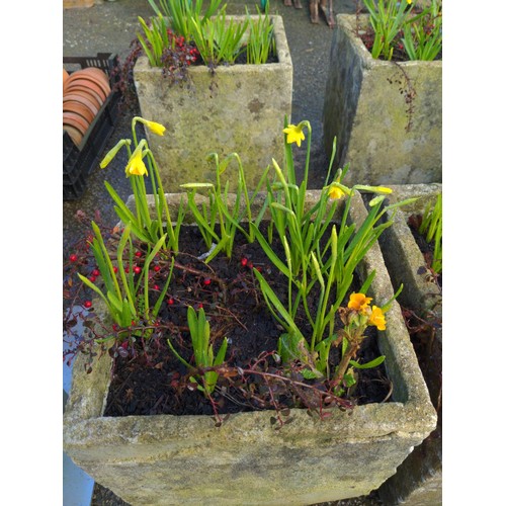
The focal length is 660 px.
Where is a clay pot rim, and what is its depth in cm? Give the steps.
Location: (85, 80)
Edges: (70, 76), (108, 91)
Size in the image = sqrt((108 - 70)^2 + (91 - 76)^2) = 41 px
Real size: about 10.6 cm
Distance = focal length * real size / size in the image = 660 * 10.6 / 41 = 170.6 cm
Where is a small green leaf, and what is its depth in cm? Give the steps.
Location: (368, 364)
Edges: (350, 364), (384, 360)
Size in the image = sqrt((384 - 350)^2 + (364 - 360)^2) = 34 px
Real size: about 4.7 cm
Distance = focal length * real size / size in the image = 660 * 4.7 / 34 = 91.2 cm
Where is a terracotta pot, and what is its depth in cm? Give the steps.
Location: (87, 85)
Edges: (68, 79), (106, 93)
Size in the image = sqrt((106 - 68)^2 + (93 - 79)^2) = 40 px
Real size: about 10.5 cm
Distance = focal length * real size / size in the image = 660 * 10.5 / 40 = 173.2 cm
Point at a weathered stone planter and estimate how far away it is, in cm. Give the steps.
Location: (219, 116)
Edges: (150, 141), (291, 88)
Size in the image = sqrt((291 - 150)^2 + (141 - 88)^2) = 151 px
Real size: about 30.9 cm
Distance = focal length * real size / size in the image = 660 * 30.9 / 151 = 135.1 cm
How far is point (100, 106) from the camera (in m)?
1.67
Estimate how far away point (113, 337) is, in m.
0.97
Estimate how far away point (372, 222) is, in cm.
96.4
